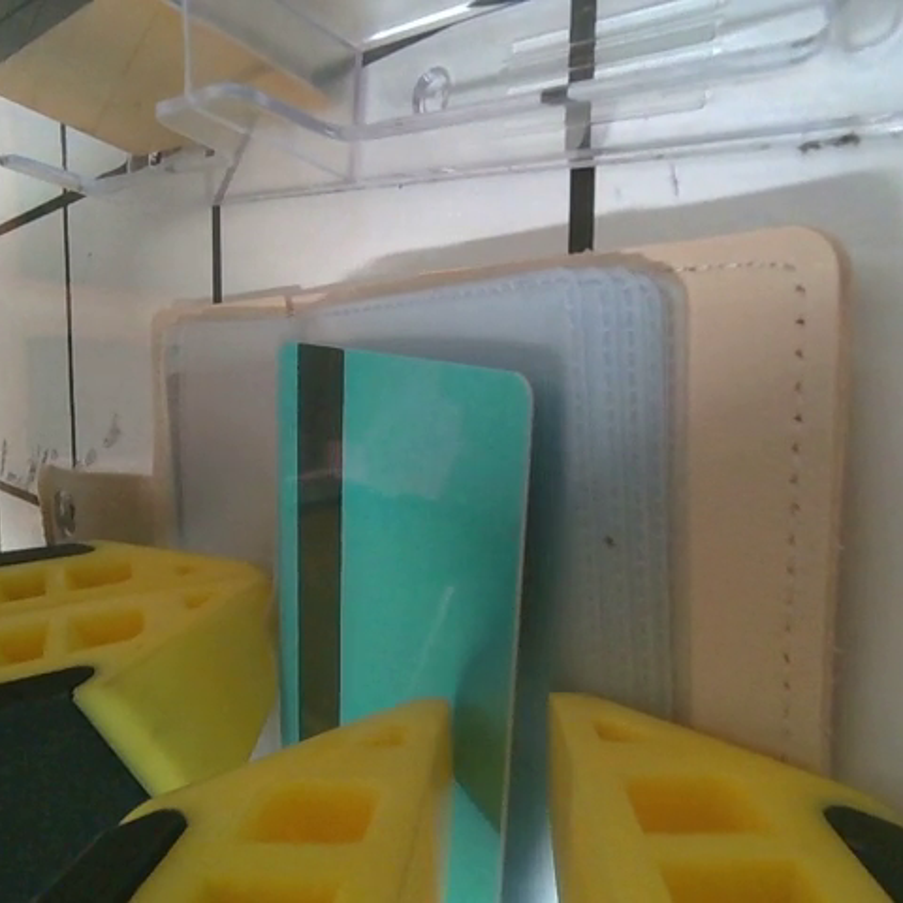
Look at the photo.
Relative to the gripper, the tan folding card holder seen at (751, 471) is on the right.
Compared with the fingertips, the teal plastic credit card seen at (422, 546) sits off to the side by 1 cm to the left.
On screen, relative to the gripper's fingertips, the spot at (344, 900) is lower.
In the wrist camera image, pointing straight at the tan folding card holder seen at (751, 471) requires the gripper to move up.
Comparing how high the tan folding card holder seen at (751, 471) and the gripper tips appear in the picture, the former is higher.
